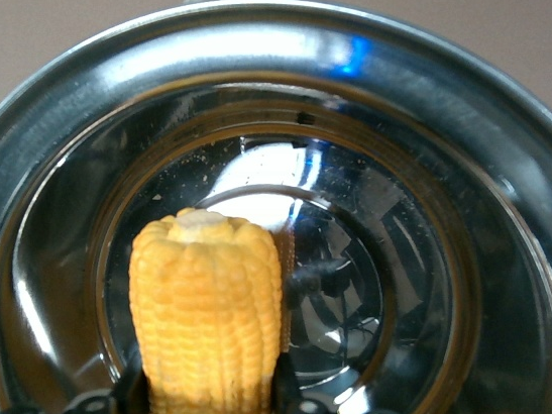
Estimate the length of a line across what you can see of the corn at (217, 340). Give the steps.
Actual size ≈ 4.6 cm
Edges: (138, 340), (279, 340)
Apparent size = 279 - 138 = 141 px
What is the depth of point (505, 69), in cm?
21.4
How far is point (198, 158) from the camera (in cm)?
18.5
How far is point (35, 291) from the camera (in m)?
0.172
